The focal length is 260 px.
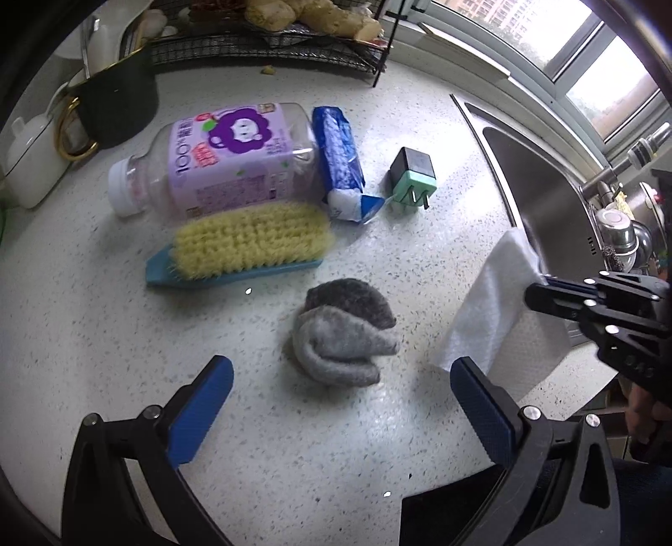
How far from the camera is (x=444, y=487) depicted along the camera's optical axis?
12.7cm

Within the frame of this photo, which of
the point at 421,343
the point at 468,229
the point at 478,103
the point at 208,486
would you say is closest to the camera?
the point at 208,486

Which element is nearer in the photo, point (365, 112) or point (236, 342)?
point (236, 342)

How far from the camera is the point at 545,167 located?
0.38 m

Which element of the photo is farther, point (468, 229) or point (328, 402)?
point (468, 229)

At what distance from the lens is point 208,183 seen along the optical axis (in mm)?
106

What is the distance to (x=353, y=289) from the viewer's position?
5.01 inches

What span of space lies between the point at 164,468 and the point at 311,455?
9.5 cm

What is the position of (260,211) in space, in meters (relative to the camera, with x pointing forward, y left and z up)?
(0.127, 0.042, 0.038)

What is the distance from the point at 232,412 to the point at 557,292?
0.637 ft

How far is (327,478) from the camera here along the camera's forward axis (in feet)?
0.38

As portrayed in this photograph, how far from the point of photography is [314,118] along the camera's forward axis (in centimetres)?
14.0

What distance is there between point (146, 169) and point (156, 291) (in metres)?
0.07

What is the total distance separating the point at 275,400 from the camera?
4.86 inches

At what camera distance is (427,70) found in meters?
0.31

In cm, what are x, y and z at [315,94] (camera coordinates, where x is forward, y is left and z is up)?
(21.0, 2.5, 19.3)

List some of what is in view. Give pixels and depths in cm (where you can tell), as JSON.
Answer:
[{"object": "black-and-green charger plug", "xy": [412, 177], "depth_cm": 16.6}, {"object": "rolled grey sock", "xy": [340, 332], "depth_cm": 12.6}, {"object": "dark mug", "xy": [118, 109]}, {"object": "blue tissue pack", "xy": [338, 164], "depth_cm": 13.3}, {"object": "purple-labelled plastic bottle", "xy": [227, 160], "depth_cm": 10.6}, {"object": "yellow scrub brush", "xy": [248, 240], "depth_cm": 12.0}]

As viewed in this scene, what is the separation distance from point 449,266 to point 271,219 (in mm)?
129
